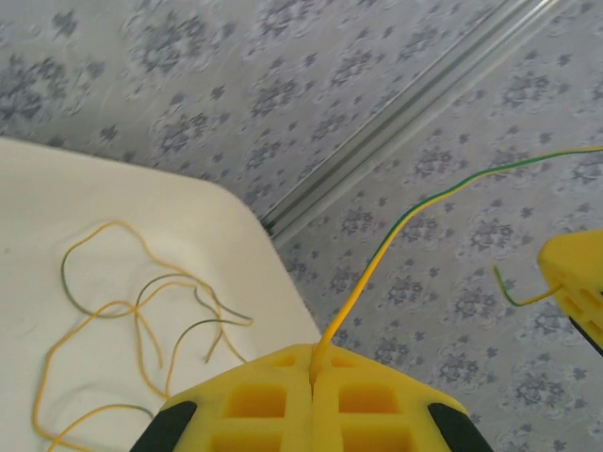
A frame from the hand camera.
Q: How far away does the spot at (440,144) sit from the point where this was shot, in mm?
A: 474 mm or so.
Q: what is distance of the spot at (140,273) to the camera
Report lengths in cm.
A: Close to 30.5 cm.
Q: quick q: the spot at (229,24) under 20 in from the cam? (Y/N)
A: Y
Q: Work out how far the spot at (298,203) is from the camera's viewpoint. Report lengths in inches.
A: Somewhere near 21.5 in.
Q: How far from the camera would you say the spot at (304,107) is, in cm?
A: Somewhere near 37.7 cm.
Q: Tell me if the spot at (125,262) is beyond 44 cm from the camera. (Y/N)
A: N
